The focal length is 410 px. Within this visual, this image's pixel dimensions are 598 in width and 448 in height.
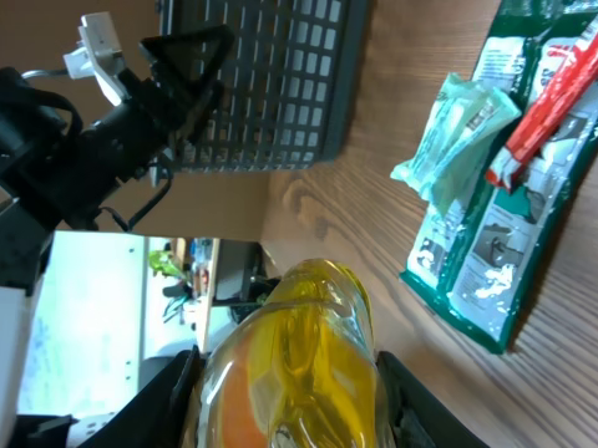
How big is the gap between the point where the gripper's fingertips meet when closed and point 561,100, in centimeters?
29.4

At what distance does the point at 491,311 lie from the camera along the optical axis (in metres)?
0.348

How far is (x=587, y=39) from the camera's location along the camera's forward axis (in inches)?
10.62

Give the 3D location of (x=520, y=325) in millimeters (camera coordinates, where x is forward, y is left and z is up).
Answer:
(336, -183, -84)

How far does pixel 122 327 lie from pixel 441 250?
2.893 meters

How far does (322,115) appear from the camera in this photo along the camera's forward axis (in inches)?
23.77

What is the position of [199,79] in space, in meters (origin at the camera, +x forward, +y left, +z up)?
(0.342, 0.084, 0.124)

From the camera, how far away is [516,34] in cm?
34.1

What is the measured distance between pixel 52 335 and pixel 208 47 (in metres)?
2.979

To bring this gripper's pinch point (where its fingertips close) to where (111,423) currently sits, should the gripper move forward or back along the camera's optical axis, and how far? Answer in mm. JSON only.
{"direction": "back", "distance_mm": 35}

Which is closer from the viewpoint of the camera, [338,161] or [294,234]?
[338,161]

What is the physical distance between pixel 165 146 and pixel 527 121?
30.2 cm

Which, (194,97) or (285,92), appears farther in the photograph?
(285,92)

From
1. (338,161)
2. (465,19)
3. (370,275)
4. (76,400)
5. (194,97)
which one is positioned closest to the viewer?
(194,97)

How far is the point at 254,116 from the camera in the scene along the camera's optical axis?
0.556m

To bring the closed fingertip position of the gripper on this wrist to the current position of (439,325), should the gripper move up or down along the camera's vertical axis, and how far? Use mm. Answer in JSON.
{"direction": "down", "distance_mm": 72}

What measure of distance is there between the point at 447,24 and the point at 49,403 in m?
3.440

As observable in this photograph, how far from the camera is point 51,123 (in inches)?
12.77

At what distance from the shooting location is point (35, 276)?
1.088ft

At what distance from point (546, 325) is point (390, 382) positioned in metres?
0.293

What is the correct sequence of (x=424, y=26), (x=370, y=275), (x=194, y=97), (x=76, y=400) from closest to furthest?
1. (x=194, y=97)
2. (x=424, y=26)
3. (x=370, y=275)
4. (x=76, y=400)

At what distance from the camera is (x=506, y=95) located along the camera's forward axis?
34.2cm

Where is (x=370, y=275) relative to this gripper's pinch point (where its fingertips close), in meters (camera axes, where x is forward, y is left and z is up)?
(0.455, -0.099, -0.035)

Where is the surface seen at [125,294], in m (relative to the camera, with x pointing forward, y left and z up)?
(2.763, 1.203, -0.487)

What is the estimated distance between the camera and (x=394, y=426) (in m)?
0.079

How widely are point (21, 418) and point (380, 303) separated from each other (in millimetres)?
415
